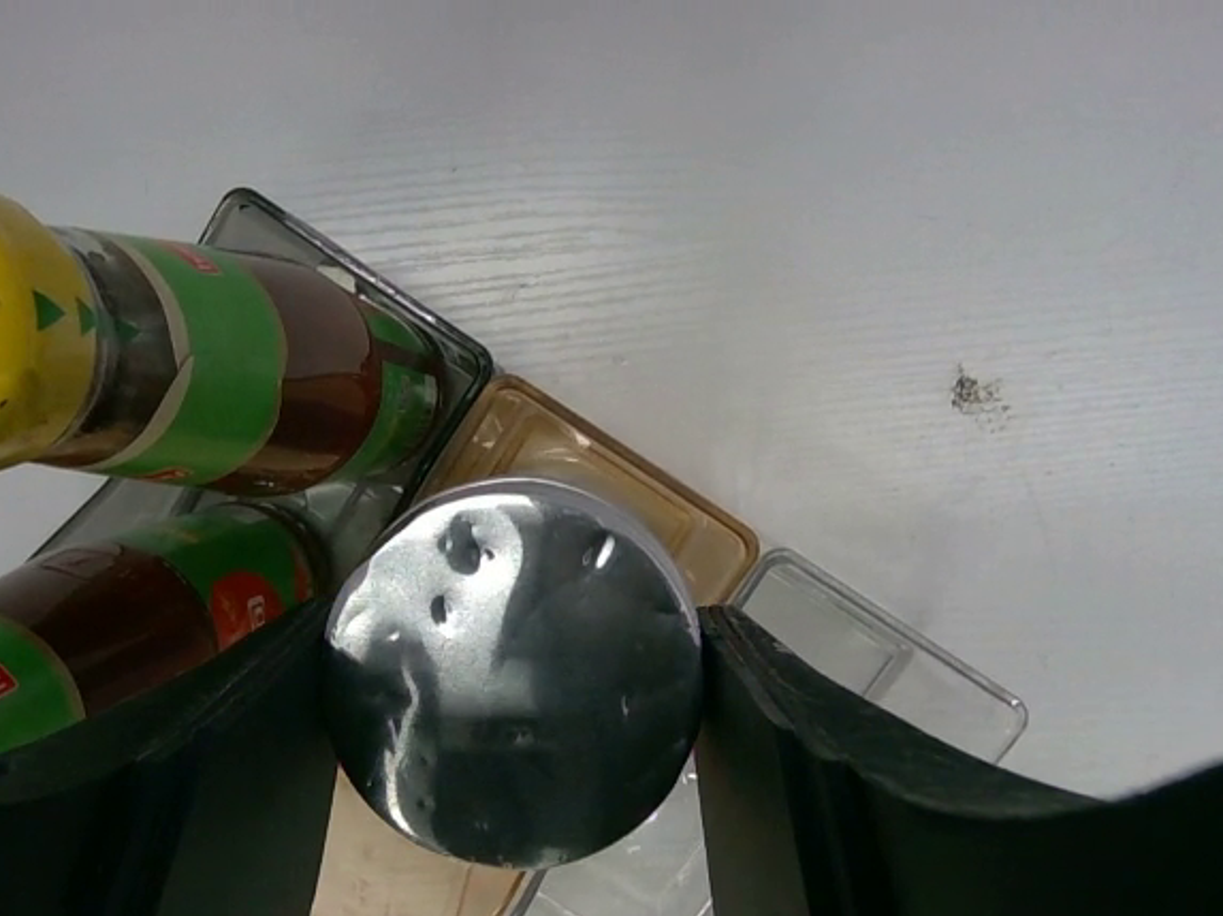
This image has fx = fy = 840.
Prompt: What's the minimum gripper opening that fits around the silver-lidded jar located at [515, 692]?
(A) 22 centimetres
(B) 5 centimetres
(C) 11 centimetres
Response: (B)

